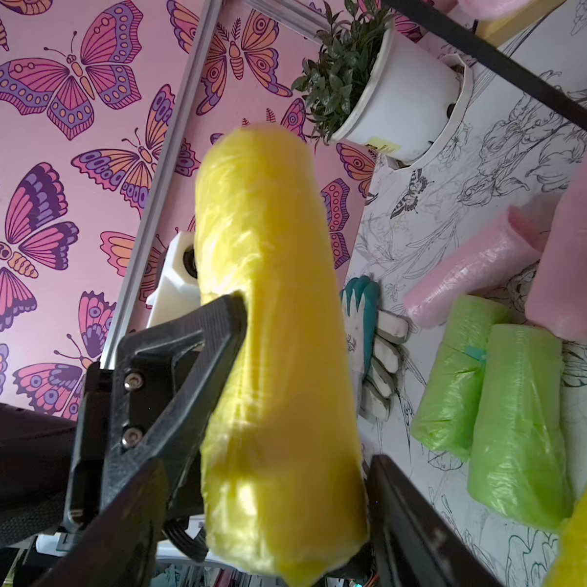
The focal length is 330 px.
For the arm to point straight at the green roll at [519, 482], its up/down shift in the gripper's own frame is 13.6 cm down.
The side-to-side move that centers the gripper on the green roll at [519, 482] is 18.3 cm to the right.
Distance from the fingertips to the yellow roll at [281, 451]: 1.5 cm.
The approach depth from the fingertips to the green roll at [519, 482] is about 9.4 cm.
